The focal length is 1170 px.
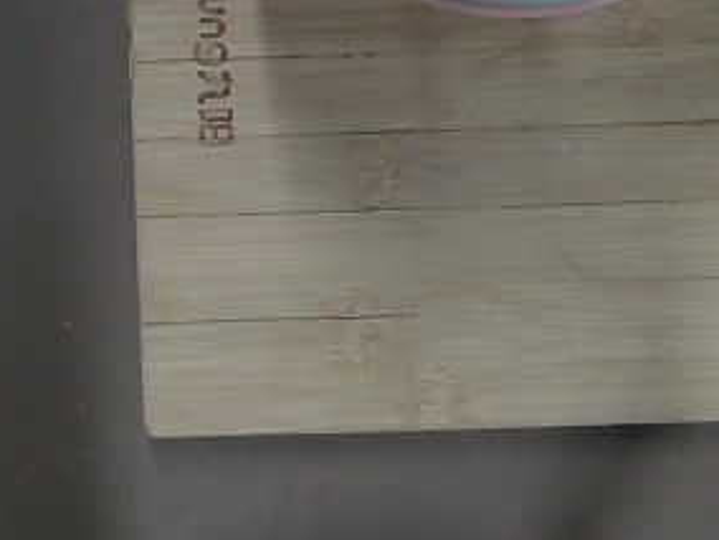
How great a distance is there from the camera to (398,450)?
0.355 metres

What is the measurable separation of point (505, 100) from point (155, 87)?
99 mm

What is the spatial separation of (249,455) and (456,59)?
13.1cm

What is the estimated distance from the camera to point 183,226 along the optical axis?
331 mm

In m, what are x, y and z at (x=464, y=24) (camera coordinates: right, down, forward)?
(0.029, -0.069, 0.333)

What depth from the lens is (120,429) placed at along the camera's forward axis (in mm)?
347

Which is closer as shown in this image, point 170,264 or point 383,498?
point 170,264

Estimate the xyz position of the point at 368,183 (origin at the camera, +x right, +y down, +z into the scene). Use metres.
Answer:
(0.002, -0.025, 0.335)

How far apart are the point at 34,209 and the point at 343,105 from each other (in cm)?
9.6

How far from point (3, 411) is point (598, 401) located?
175 mm

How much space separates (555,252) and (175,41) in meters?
0.124

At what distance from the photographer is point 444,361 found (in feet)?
1.122

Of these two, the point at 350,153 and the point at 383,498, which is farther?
the point at 383,498

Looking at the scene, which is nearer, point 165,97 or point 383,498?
point 165,97

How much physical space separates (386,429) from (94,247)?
10.0cm

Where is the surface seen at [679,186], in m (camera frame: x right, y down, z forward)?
(0.090, -0.024, 0.344)

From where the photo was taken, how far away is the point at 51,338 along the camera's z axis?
34.3 centimetres

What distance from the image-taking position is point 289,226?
0.333 metres

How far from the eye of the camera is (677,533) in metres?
0.364

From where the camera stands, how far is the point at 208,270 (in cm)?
33.2

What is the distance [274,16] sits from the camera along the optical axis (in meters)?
0.328
